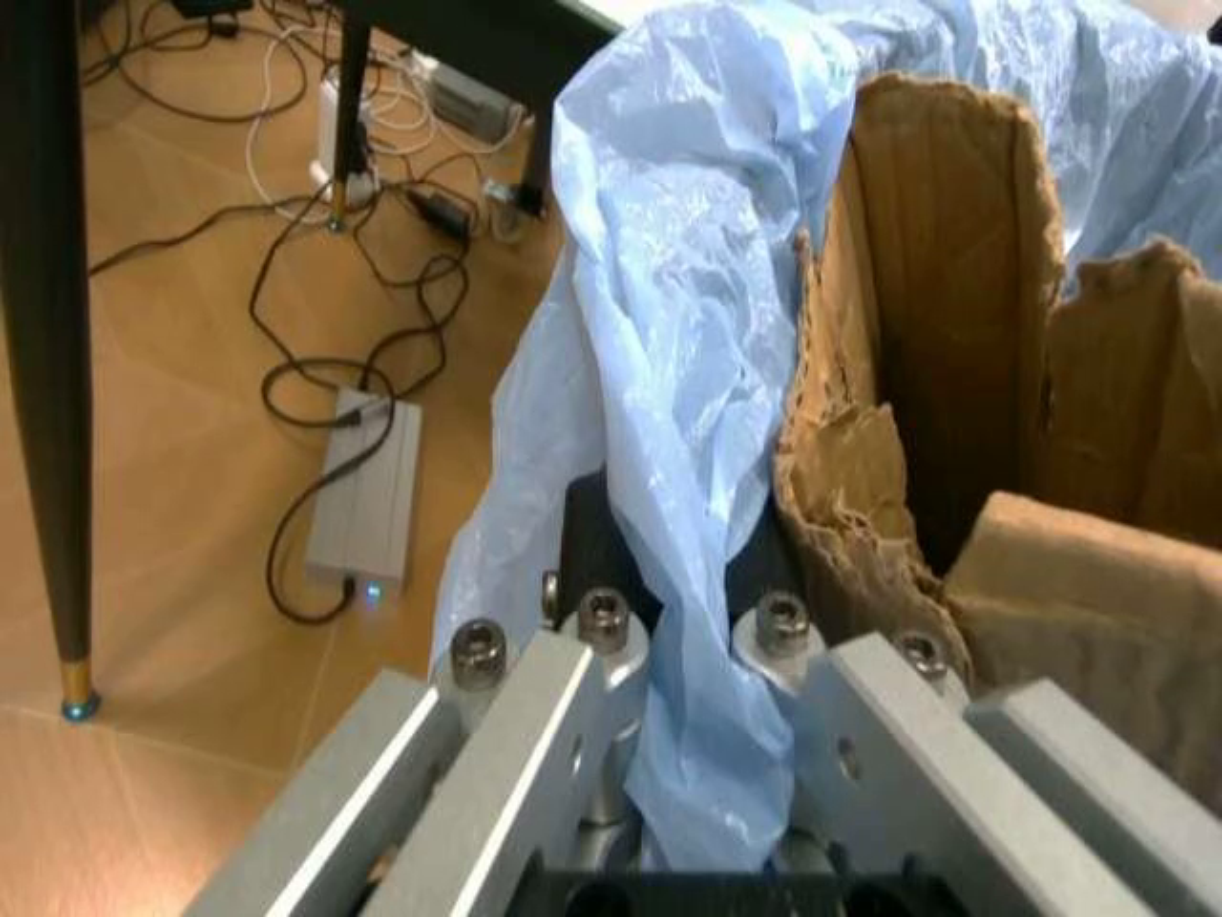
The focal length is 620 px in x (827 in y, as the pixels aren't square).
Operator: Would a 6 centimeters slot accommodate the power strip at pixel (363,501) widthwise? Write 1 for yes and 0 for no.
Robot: 0
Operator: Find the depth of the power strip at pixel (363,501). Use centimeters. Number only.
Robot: 92.1
